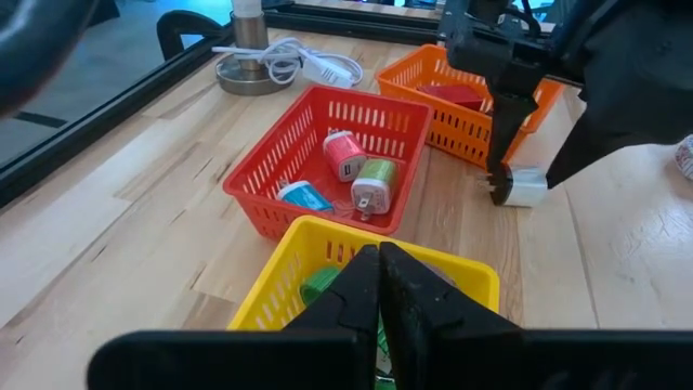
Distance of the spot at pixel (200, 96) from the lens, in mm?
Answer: Looking through the camera, the spot at pixel (200, 96) is about 414 mm away.
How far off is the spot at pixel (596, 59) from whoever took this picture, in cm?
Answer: The spot at pixel (596, 59) is at a depth of 18.7 cm.
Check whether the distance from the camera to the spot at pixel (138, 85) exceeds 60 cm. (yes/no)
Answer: No.
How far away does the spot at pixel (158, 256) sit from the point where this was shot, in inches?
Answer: The distance from the camera to the spot at pixel (158, 256) is 9.9 in.
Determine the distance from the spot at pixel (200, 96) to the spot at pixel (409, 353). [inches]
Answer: A straight line from the spot at pixel (200, 96) to the spot at pixel (409, 353) would be 16.5 in long.
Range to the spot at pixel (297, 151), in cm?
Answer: The spot at pixel (297, 151) appears at a camera distance of 30.4 cm.
